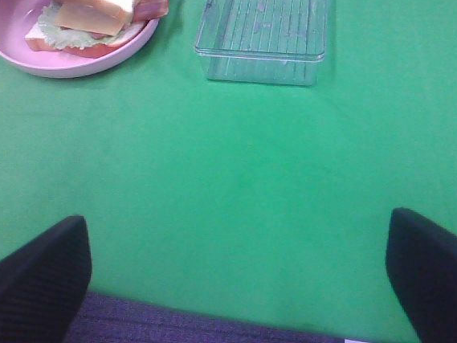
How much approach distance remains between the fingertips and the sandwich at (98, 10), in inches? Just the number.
14.2
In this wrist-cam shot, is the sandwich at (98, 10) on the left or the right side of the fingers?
left
